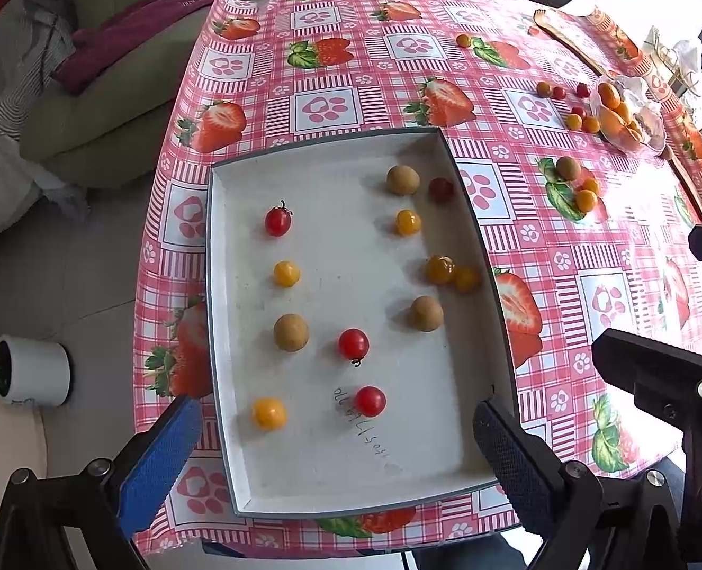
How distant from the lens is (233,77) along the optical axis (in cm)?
34.4

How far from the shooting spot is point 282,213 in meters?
0.26

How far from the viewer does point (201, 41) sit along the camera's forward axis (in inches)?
12.24

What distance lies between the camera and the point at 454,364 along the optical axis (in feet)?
0.77

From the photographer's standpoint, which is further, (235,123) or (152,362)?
(235,123)

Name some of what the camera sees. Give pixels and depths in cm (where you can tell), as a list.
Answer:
- red tomato (370, 401): 21.4 cm
- white tray (333, 494): 21.0 cm
- white cylinder (34, 371)

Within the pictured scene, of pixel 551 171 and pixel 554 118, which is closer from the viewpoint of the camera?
pixel 551 171

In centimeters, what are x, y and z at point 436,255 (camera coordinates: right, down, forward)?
(6.5, -2.3, 24.4)

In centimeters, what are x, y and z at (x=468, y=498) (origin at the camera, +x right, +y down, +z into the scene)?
(9.5, 16.6, 20.5)

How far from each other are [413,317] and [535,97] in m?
0.34

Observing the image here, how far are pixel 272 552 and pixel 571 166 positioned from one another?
453 mm

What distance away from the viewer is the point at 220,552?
19.7cm

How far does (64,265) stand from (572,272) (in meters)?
1.50

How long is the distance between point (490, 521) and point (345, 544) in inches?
4.64

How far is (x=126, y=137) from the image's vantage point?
2.323ft

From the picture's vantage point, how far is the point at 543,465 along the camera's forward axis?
65mm

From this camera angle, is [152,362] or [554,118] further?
[554,118]

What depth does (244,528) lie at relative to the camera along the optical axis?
203 millimetres
